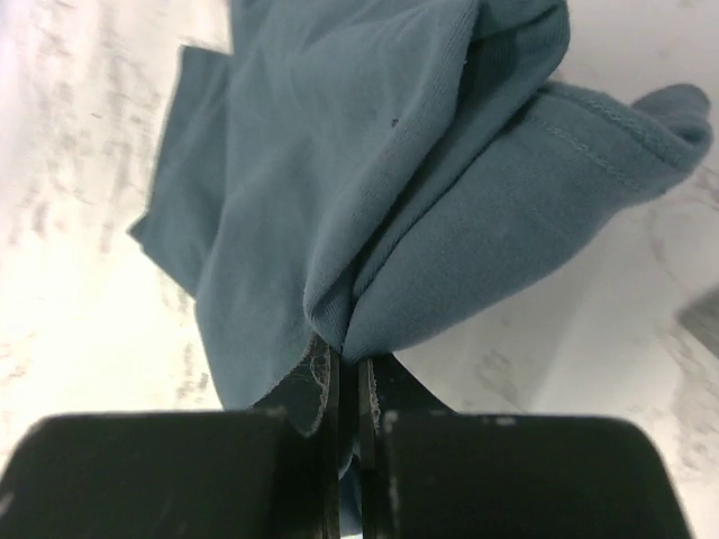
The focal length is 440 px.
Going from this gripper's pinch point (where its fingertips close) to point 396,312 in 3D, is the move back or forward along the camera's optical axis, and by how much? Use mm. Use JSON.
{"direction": "back", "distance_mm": 33}

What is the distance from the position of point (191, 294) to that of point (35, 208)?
16.9cm

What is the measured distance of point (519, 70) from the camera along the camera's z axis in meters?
0.125

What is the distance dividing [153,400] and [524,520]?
0.328m

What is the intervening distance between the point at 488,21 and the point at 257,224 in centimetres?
13.3

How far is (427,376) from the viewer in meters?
0.234

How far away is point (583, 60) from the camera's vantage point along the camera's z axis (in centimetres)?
19.7

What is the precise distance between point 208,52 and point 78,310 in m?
0.213

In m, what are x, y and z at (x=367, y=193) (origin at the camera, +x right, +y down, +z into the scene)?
(0.003, -0.020, 0.114)

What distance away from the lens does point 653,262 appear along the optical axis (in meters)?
0.192

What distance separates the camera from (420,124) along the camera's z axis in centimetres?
11.6

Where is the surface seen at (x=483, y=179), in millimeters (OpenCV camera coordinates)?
(36, -26, 123)

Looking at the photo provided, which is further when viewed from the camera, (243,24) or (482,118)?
(243,24)

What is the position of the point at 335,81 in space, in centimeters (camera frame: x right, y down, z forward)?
(-0.9, -7.7, 17.7)

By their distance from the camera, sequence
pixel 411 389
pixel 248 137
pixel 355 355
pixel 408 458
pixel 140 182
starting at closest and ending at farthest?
1. pixel 408 458
2. pixel 411 389
3. pixel 355 355
4. pixel 248 137
5. pixel 140 182

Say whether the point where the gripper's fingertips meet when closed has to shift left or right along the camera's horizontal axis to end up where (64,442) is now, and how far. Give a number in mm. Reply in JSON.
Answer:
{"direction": "left", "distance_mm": 20}

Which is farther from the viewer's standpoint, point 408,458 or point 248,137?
point 248,137

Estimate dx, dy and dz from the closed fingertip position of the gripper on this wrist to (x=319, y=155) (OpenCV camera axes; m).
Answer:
(-0.015, -0.072, 0.048)

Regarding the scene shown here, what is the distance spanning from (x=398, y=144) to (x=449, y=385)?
0.499 feet

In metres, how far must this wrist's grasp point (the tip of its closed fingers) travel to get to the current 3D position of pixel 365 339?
0.036

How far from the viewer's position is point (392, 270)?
0.387 feet

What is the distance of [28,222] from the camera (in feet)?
1.130

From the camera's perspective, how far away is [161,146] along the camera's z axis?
0.286 metres

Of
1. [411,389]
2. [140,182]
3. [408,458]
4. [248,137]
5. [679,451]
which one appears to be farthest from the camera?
[140,182]

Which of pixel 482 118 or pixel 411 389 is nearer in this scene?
pixel 411 389

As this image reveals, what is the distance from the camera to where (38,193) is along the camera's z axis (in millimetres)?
338

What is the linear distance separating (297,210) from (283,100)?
0.060m
